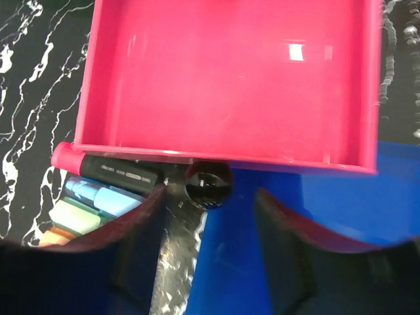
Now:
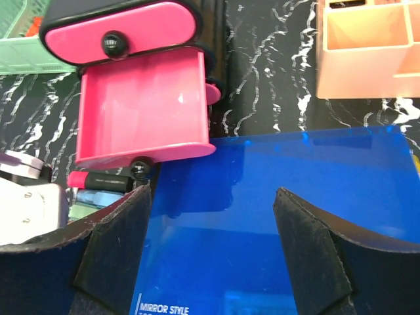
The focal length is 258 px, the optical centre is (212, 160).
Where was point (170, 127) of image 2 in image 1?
[267, 109]
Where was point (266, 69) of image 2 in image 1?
[410, 29]
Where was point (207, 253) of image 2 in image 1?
out of view
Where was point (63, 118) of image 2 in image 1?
[50, 46]
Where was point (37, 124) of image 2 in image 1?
[6, 46]
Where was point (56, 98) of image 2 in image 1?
[40, 8]
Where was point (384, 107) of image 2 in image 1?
out of view
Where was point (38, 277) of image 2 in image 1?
on the gripper
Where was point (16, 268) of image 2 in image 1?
on the gripper
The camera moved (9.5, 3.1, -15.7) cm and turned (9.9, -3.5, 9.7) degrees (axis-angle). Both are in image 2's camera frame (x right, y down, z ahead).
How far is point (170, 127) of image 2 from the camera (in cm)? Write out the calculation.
Match in image 1: (267, 109)
Lens distortion: small
Corrected for the turn = (267, 109) rotated by (-9.9, 3.5, -9.7) degrees = (277, 144)
Parallax in x = 277 - 170 = 107 px
Pixels from centre = 277 - 212 = 65 px
Depth = (focal length * move right - pixels from centre * move ahead) / parallax = (258 * 9.5 - 65 * (-15.7)) / 107 = (2451 - (-1020.5)) / 107 = 3471.5 / 107 = 32.4 cm
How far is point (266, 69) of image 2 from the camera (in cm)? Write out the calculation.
Match in image 1: (410, 29)
Lens distortion: small
Corrected for the turn = (410, 29) rotated by (-9.9, 3.5, -9.7) degrees = (398, 46)
Parallax in x = 398 - 266 = 132 px
Pixels from centre = 398 - 212 = 186 px
Depth = (focal length * move right - pixels from centre * move ahead) / parallax = (258 * 9.5 - 186 * (-15.7)) / 132 = (2451 - (-2920.2)) / 132 = 5371.2 / 132 = 40.7 cm
